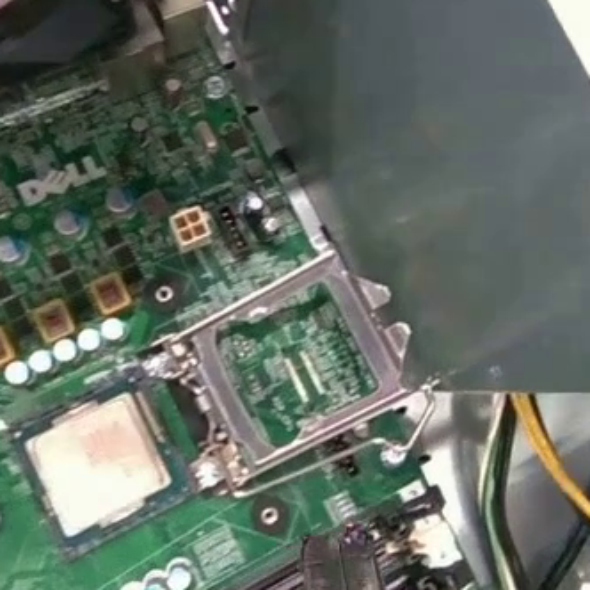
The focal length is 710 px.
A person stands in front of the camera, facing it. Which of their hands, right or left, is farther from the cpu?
left
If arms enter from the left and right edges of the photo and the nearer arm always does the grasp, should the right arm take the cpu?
no
